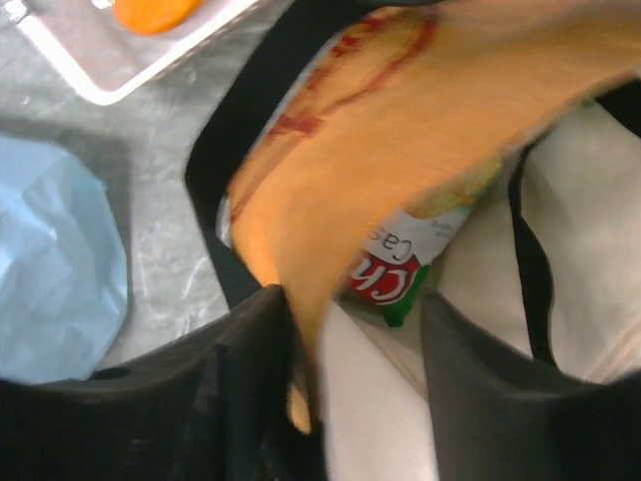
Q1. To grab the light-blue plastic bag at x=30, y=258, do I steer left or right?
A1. Left.

